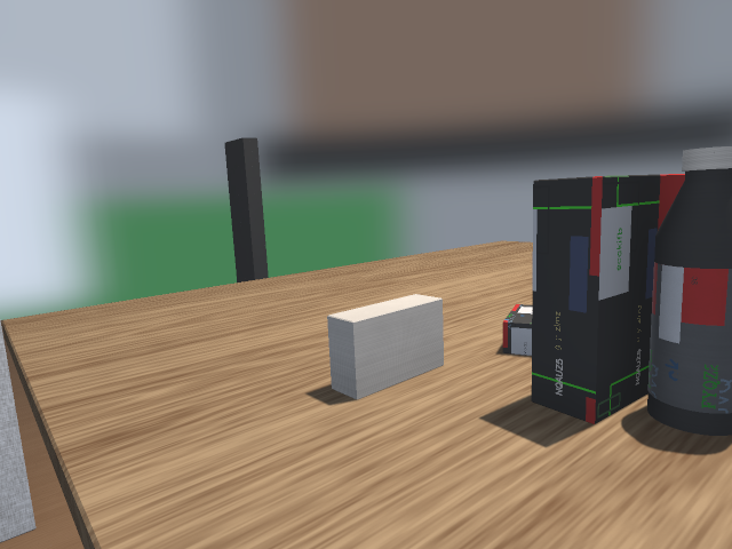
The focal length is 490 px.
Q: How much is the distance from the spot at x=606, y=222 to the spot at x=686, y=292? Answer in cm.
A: 6
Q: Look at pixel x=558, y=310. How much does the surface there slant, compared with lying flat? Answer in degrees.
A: 90
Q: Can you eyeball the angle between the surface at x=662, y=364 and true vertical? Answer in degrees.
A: 0
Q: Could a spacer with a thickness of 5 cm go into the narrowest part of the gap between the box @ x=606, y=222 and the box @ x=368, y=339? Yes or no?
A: Yes.
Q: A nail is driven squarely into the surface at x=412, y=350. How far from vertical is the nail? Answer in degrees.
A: 90
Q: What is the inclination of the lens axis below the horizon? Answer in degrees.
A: 9
